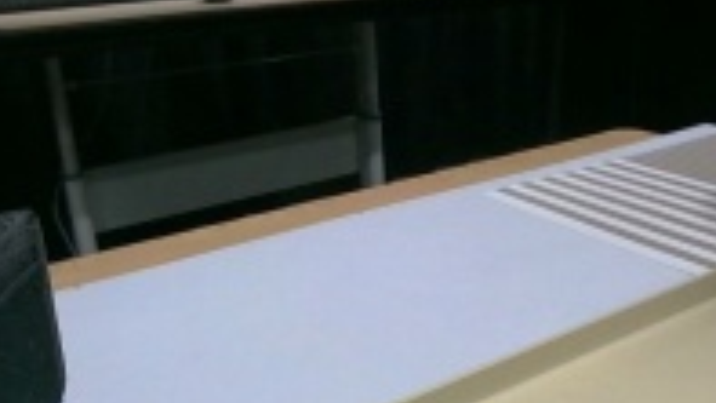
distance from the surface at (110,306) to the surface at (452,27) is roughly 1.82 m
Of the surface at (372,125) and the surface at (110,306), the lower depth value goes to the surface at (110,306).
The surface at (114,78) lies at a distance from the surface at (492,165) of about 1.31 m.
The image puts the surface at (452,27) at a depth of 2.15 m.
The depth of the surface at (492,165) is 0.73 m.
